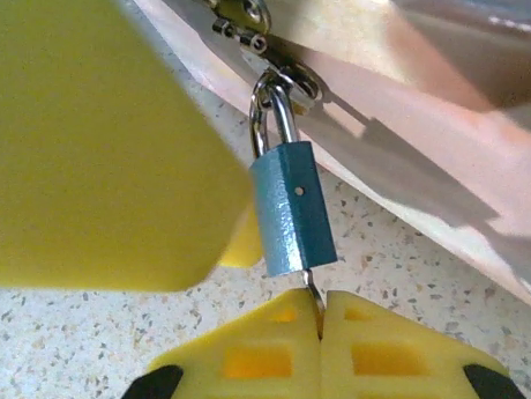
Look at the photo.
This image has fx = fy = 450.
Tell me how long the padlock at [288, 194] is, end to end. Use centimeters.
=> I'd say 4.1 cm.
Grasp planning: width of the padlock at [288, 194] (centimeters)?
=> Somewhere near 1.4 cm.
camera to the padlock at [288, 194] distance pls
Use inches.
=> The depth is 3.5 in.
